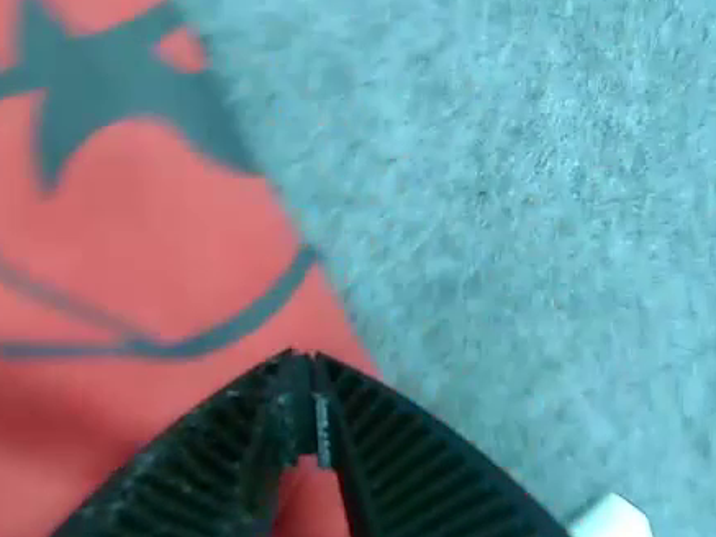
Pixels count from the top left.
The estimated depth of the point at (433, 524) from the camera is nine centimetres.
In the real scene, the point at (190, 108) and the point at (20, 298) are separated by five centimetres, point to point.
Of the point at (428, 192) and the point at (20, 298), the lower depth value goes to the point at (20, 298).
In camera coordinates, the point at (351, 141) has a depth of sixteen centimetres.
